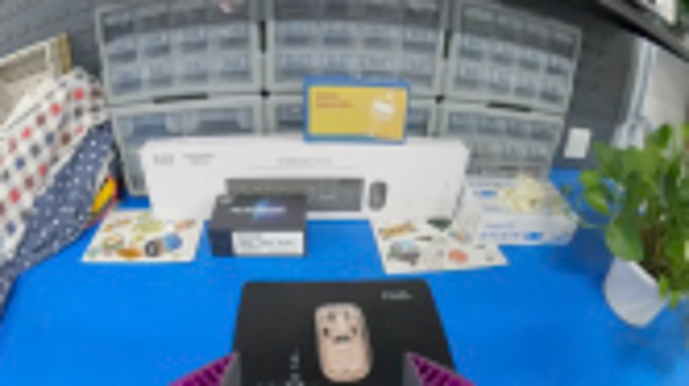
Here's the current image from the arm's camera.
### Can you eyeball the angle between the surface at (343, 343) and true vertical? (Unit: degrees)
88°

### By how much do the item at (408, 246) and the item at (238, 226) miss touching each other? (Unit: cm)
11.8 cm

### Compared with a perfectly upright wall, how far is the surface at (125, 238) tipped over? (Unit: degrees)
88°

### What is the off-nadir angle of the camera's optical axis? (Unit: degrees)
59°

